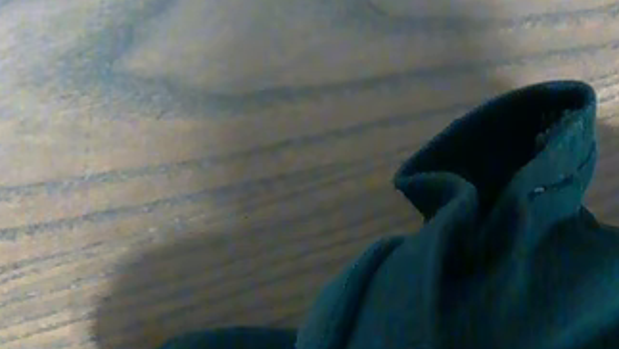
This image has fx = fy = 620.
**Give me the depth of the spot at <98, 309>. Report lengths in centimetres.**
Its depth is about 20.9 cm.

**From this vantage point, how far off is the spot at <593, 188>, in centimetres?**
Its depth is about 20.1 cm.

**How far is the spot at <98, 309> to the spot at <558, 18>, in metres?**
Close to 0.184 m.

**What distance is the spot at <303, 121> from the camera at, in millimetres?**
Its depth is about 213 mm.

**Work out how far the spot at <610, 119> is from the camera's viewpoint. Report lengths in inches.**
It's 8.0 in away.

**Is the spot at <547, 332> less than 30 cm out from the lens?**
Yes

